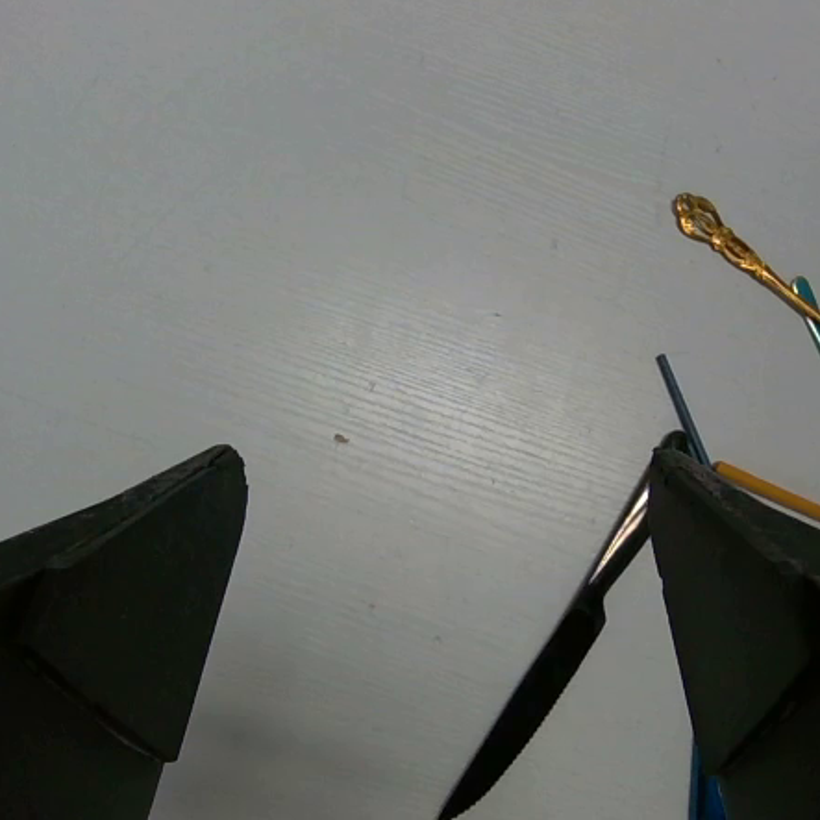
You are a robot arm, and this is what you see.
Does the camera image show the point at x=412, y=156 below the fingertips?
No.

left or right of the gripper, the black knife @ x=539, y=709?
Right.

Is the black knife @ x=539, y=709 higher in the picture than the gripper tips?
No.

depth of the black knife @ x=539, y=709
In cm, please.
Approx. 34.0 cm.

